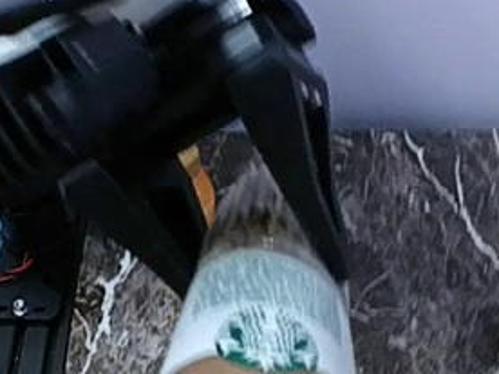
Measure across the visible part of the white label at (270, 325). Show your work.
Physical size ≈ 4.4 cm
Edge pixels: (182, 312), (350, 337)
Size in pixels = √((350 - 182)² + (337 - 312)²) = 170 px
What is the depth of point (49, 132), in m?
0.12
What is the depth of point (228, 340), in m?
0.14
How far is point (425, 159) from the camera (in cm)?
67.2
